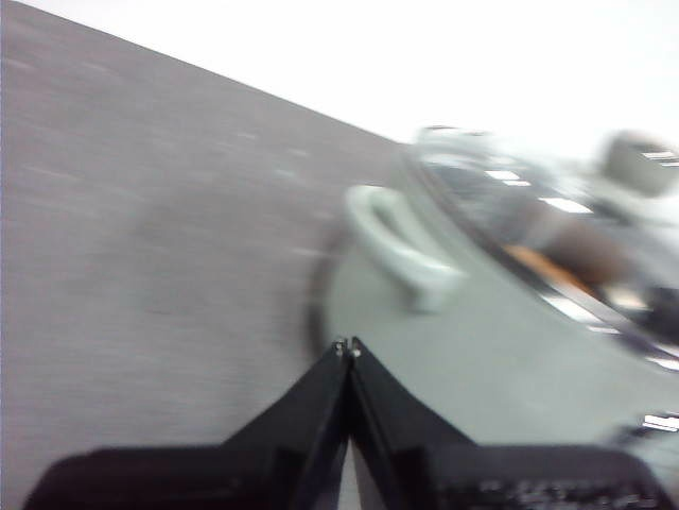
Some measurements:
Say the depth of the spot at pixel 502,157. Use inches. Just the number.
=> 14.1
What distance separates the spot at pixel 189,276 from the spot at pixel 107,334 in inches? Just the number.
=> 2.9
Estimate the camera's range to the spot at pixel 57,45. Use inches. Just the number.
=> 22.3
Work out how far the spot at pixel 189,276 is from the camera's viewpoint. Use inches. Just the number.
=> 13.1
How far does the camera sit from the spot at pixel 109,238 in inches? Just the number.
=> 13.1
